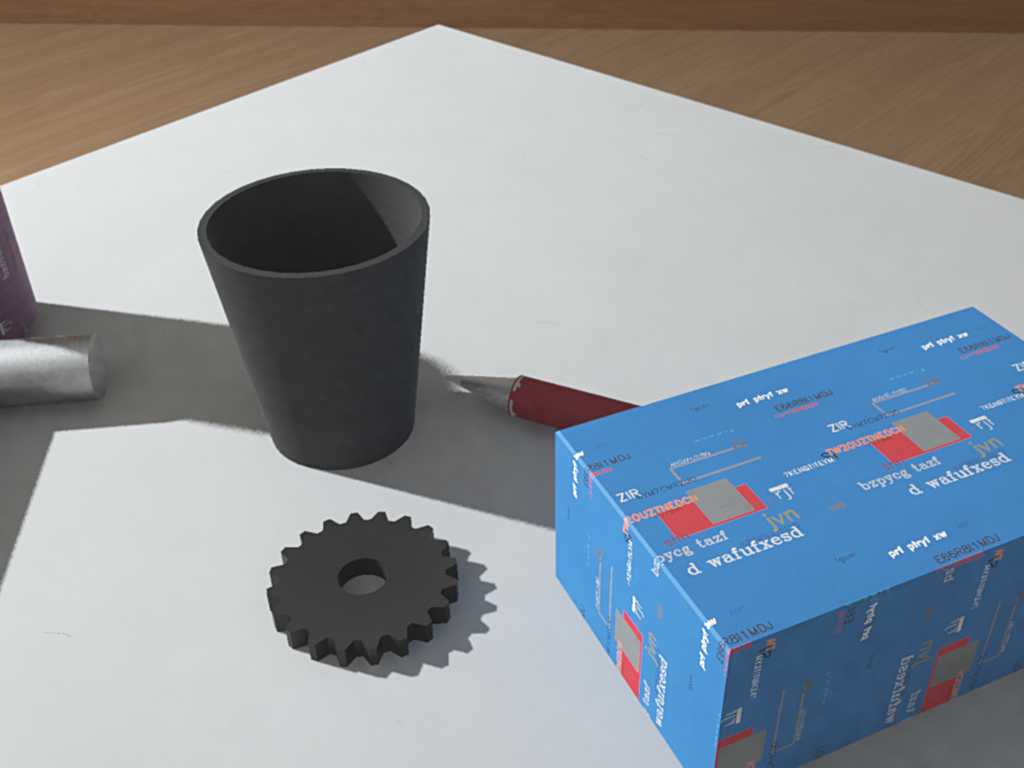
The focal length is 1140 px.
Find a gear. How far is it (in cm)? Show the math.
Location: (371, 616)
Edge pixels: (266, 592), (457, 585)
Apparent size = √((457 - 266)² + (592 - 585)²) = 191 px
Actual size ≈ 6.1 cm
Distance = focal length · actual size / apparent size = 1140 · 6.1 / 191 = 36.4 cm
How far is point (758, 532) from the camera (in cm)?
30.1
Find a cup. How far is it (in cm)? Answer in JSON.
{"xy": [325, 324], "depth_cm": 37.3}
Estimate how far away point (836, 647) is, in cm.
28.7
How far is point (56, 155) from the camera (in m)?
2.565
